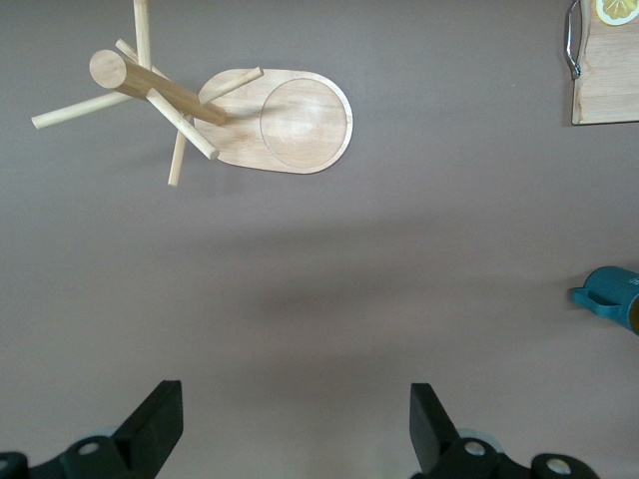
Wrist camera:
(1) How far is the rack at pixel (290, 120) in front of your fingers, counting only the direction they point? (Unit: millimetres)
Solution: 391 mm
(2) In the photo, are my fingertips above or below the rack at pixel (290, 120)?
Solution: Below
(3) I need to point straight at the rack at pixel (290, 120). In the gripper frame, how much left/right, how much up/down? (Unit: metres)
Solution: Left by 0.036 m and up by 0.200 m
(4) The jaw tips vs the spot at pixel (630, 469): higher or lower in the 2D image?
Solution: Higher
